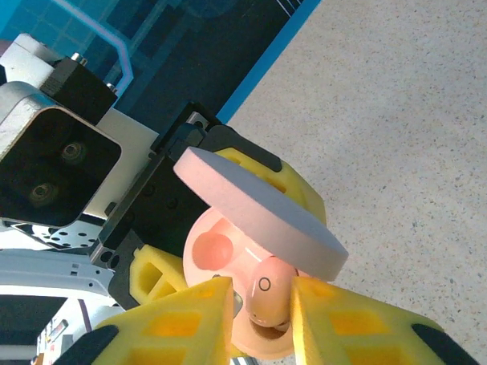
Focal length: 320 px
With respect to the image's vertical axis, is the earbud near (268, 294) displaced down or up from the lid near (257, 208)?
down

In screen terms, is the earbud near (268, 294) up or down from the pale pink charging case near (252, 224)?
down

